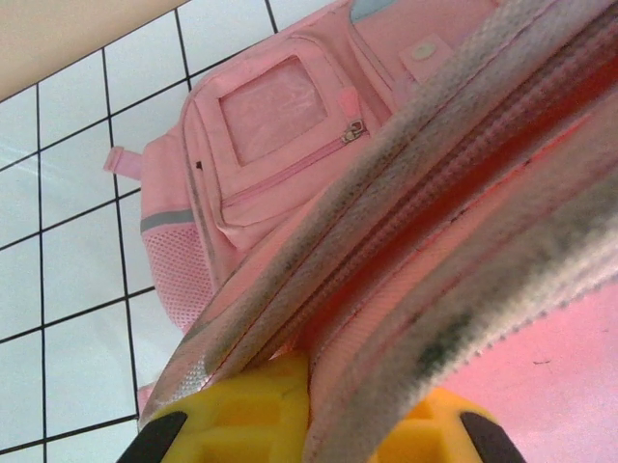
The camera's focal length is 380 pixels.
The scene depth at the surface at (27,422) is 13.5 in.
Measured from the camera, the surface at (258,407) is 2.8 in away.
The distance of the surface at (258,407) from the surface at (271,431) is about 0.3 in.
The distance of the surface at (231,332) from the surface at (355,416) is about 1.3 in.
The distance between the camera and the surface at (355,416) comes out to 2.4 in.
